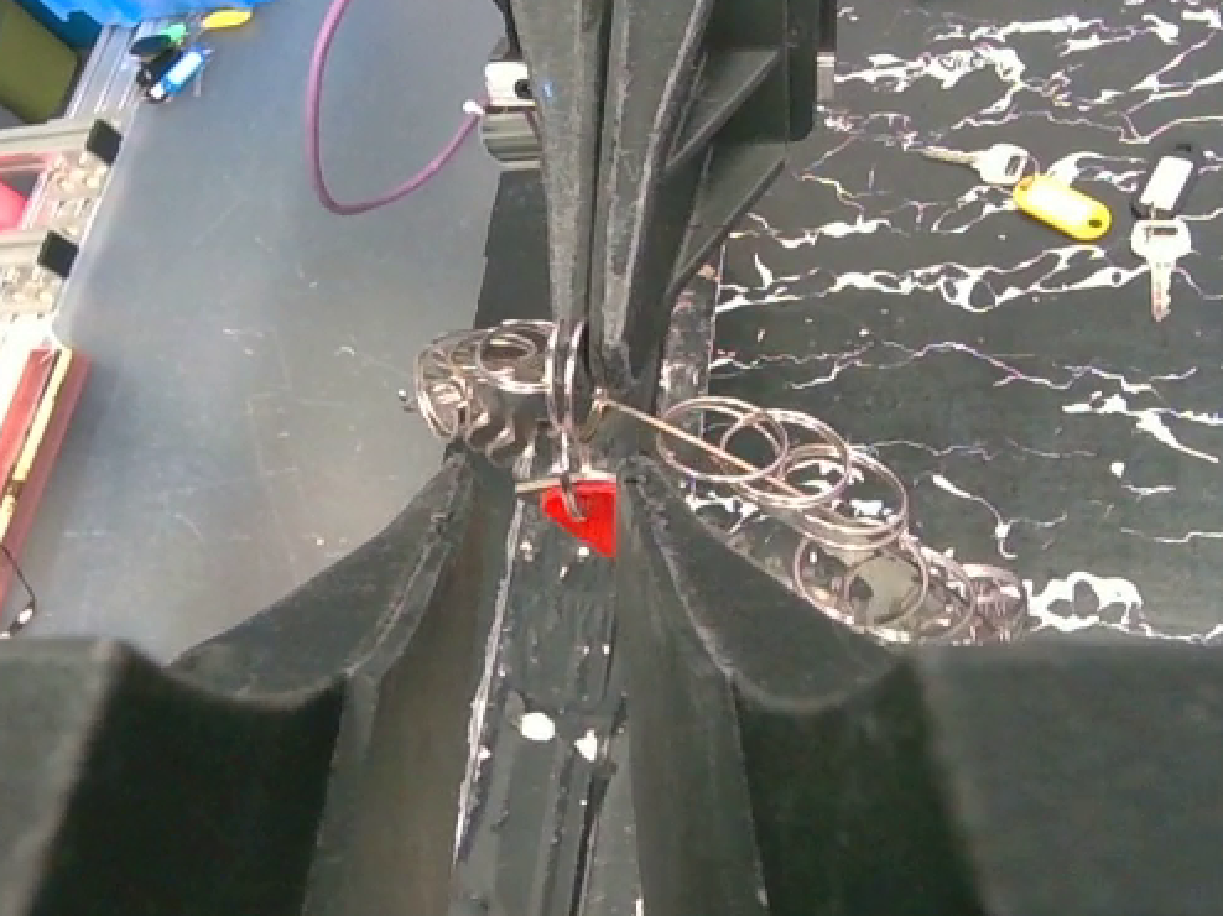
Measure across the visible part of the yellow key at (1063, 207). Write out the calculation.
Real size ≈ 4.7 cm
Edges: (1019, 183), (1104, 229)
Size in pixels = √((1104 − 1019)² + (229 − 183)²) = 97 px
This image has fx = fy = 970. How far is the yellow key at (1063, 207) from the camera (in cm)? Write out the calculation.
Depth = focal length × real size ÷ size in pixels = 970 × 4.7 ÷ 97 = 47.0 cm
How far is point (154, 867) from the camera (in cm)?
3.6
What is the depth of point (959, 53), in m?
0.56
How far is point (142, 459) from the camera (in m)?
0.67
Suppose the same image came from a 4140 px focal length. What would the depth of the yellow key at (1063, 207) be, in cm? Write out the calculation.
Depth = focal length × real size ÷ size in pixels = 4140 × 4.7 ÷ 97 = 200.6 cm
